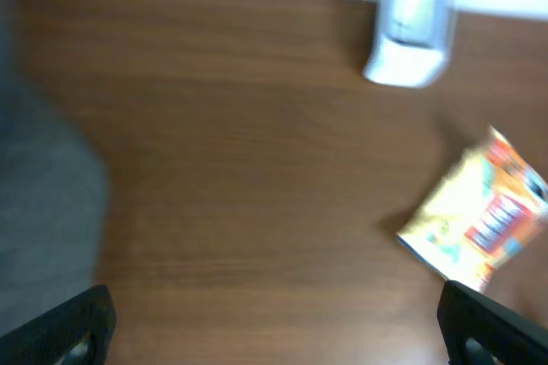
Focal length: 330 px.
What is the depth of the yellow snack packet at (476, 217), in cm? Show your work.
Physical span: about 18.9 cm
Endpoints: (431, 265), (528, 164)
Apparent span = sqrt((528 - 431)^2 + (265 - 164)^2) = 140 px
Depth = focal length * physical span / apparent span = 330 * 18.9 / 140 = 44.5 cm
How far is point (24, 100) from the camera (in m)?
0.410
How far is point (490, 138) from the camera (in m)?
0.501
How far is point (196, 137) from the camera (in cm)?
43.7
